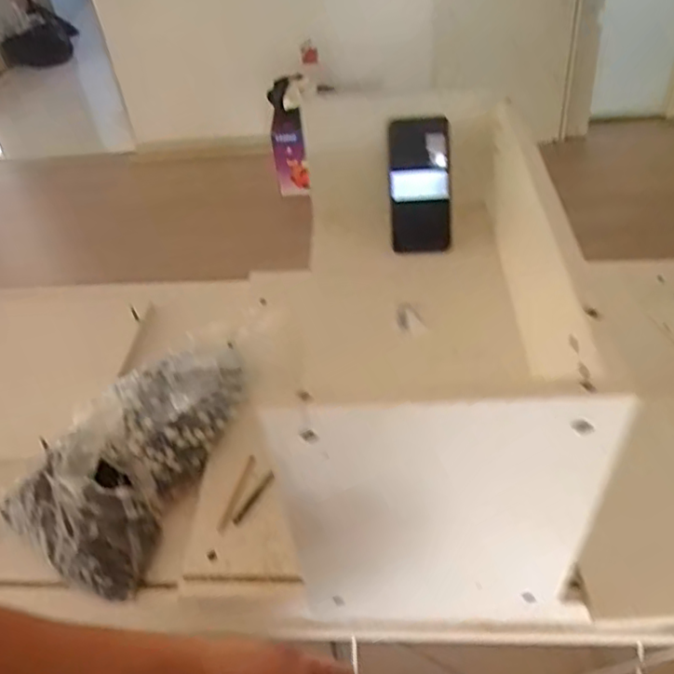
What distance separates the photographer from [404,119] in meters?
0.776

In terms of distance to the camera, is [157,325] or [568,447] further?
[157,325]

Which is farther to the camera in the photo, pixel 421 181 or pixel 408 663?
pixel 408 663

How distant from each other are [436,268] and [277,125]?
2.004 metres

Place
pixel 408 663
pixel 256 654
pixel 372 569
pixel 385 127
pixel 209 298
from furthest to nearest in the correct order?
pixel 408 663 > pixel 209 298 > pixel 385 127 > pixel 372 569 > pixel 256 654

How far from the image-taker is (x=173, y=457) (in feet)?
2.735

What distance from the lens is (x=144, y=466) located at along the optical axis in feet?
2.693

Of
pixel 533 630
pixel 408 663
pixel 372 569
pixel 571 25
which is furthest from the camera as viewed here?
pixel 571 25

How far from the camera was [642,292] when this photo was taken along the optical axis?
970mm

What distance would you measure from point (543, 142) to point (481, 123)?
206.5 cm

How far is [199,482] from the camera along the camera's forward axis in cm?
84.7

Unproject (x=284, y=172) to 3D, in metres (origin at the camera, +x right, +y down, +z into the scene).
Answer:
(-0.223, -0.698, 2.708)

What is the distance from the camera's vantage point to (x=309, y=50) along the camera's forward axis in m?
2.613

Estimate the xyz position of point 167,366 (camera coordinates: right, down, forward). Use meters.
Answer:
(-0.248, 0.043, 0.933)

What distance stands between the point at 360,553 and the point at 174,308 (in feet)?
2.154

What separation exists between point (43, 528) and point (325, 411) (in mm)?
527

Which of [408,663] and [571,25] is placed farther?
[571,25]

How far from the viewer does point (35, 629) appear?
0.444m

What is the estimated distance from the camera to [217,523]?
0.796 meters

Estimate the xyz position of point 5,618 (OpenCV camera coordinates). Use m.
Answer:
(-0.228, 0.193, 0.440)

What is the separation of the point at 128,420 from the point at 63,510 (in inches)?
5.41

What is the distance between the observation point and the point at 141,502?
773 millimetres

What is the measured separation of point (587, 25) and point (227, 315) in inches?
87.57
